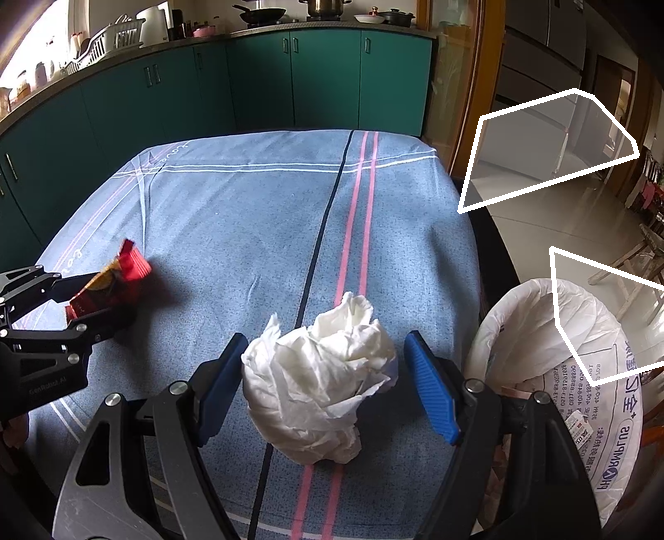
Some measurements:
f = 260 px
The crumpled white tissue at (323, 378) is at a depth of 8 centimeters.
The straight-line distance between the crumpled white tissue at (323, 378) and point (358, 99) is 167 centimeters.
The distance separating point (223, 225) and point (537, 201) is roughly 172 centimeters.
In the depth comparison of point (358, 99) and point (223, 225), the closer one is point (223, 225).
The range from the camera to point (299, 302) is 16 centimeters.
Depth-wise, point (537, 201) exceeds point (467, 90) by 43 centimeters.
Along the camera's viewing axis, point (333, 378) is 8 centimeters out.
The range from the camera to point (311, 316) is 15 centimeters.
